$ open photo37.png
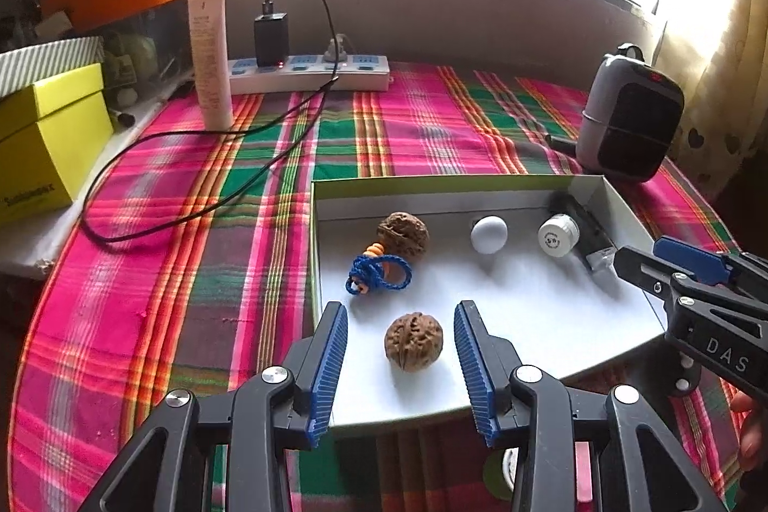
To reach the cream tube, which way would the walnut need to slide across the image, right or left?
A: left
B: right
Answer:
A
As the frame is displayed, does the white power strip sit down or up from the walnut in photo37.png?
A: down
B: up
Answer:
B
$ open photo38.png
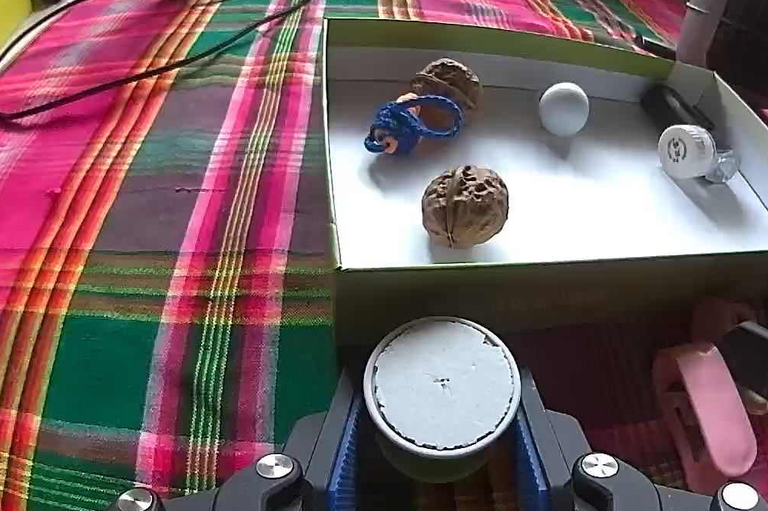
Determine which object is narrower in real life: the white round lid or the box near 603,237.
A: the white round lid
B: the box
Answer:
A
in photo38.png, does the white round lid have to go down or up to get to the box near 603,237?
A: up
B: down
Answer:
A
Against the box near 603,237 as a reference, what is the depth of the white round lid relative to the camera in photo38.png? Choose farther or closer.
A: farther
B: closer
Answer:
B
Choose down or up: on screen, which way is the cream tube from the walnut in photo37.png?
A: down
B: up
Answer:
B
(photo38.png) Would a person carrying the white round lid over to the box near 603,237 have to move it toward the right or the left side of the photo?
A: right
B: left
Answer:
A
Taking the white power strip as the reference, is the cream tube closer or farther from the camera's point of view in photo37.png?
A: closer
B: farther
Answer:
A
